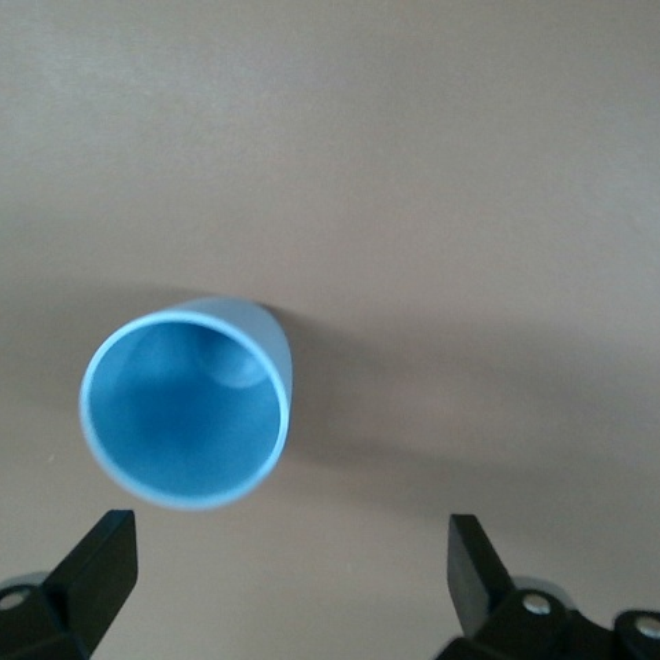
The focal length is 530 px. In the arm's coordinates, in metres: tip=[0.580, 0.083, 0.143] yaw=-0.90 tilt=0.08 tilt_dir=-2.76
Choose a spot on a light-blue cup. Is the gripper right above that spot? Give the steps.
Light-blue cup: pixel (186, 391)
Where the gripper would land: (316, 387)
Error right in the image ≈ -0.069 m
Error up in the image ≈ 0.005 m
Image right, in the arm's axes = (cos(yaw), sin(yaw)) = (cos(-0.90), sin(-0.90)) = (0.622, -0.783)
Image up, in the arm's axes = (-sin(yaw), cos(yaw)) = (0.783, 0.622)
Move = error right · image right + error up · image up = -0.069 · (0.622, -0.783) + 0.005 · (0.783, 0.622) = (-0.039, 0.057) m
Target = tip + move = (0.580, 0.083) + (-0.039, 0.057) = (0.541, 0.140) m
Length of the move = √((-0.039)² + 0.057²) = 0.069 m
Lined up (within 0.02 m)? 0.069 ≥ 0.02, so no
